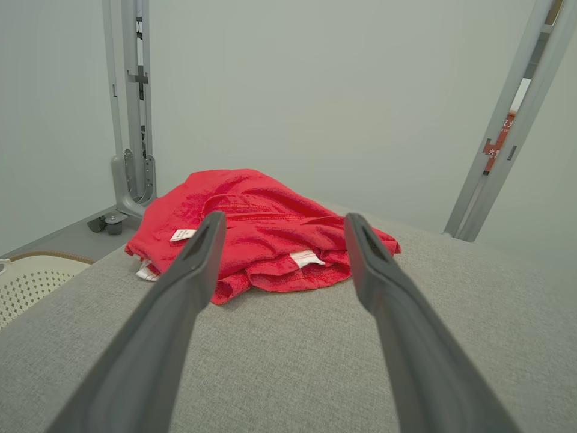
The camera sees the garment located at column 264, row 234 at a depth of 32.9 cm.
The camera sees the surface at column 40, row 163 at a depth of 68.5 cm.
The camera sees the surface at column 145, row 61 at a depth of 87.0 cm.
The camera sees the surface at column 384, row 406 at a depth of 23.3 cm.
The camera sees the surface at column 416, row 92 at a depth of 71.0 cm.
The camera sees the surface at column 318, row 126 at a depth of 81.2 cm.
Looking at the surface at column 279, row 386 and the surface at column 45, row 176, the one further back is the surface at column 45, row 176.
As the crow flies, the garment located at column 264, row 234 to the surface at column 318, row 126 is 56.5 cm.
